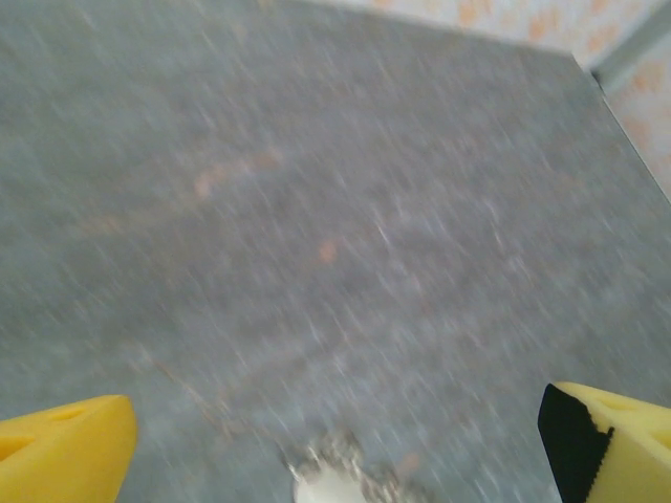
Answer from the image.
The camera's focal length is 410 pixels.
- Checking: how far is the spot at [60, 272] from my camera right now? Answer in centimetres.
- 26.2 centimetres
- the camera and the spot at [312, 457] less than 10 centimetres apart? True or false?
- False
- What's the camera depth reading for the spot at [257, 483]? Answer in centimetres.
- 25.0 centimetres
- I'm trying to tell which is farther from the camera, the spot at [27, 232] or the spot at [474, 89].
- The spot at [474, 89]
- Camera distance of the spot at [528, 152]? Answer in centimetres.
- 52.1 centimetres
